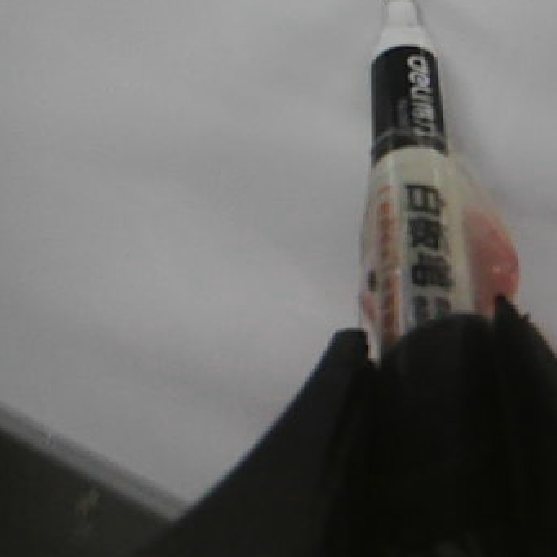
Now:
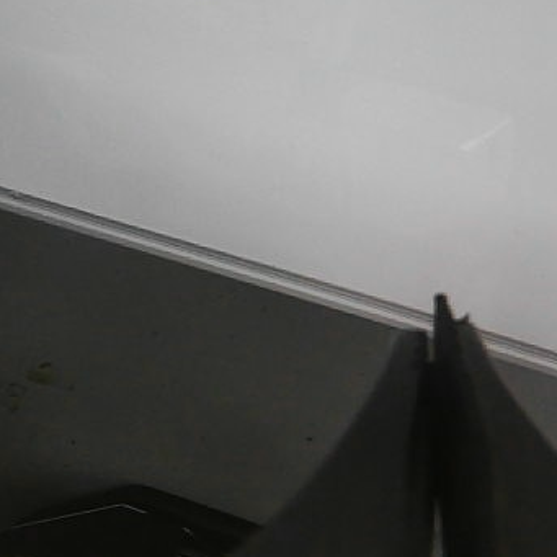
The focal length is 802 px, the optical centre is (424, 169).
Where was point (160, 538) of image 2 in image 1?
out of view
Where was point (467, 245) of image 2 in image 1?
out of view
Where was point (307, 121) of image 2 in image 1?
hidden
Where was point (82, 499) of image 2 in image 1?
out of view
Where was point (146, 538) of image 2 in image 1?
out of view
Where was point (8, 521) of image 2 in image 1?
out of view
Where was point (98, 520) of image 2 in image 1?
out of view
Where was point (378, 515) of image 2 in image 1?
on the gripper
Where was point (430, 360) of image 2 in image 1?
on the gripper
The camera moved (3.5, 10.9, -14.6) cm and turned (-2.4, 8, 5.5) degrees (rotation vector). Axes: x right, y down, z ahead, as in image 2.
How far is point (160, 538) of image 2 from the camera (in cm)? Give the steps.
Same point in image 1: out of view, so can't triangulate
Depth by eye ≈ 96.3 cm
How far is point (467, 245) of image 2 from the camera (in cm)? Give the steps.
Same point in image 1: out of view, so can't triangulate
Depth by eye ≈ 43.1 cm
